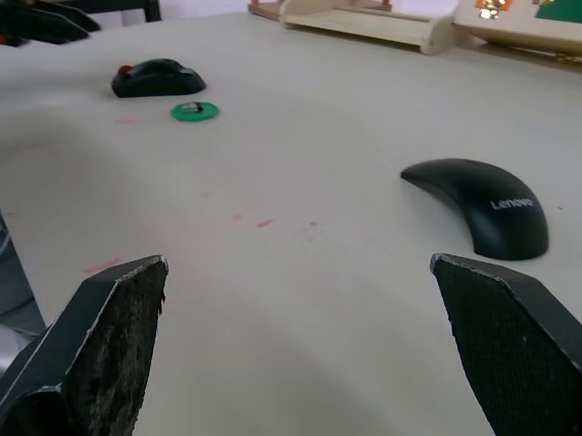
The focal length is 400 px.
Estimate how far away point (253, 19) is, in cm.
88.8
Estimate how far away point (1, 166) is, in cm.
33.3
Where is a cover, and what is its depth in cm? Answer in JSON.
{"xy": [482, 203], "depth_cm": 24.0}
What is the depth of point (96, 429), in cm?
6.2
